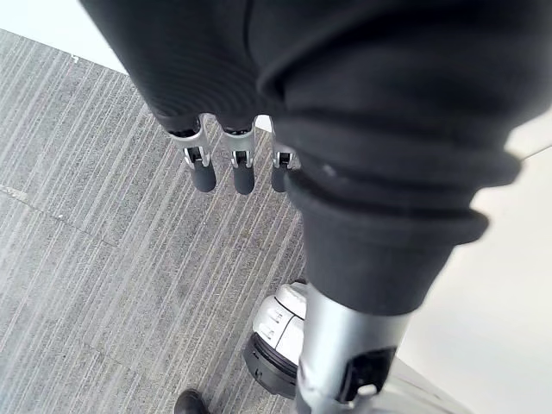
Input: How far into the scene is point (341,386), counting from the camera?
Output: About 11.1 cm from the camera.
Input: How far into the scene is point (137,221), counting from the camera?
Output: About 55.8 cm from the camera.
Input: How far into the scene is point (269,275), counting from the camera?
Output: About 53.7 cm from the camera.
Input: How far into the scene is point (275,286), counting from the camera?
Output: About 53.2 cm from the camera.
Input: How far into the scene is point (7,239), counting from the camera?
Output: About 55.7 cm from the camera.
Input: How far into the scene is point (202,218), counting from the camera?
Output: About 55.8 cm from the camera.
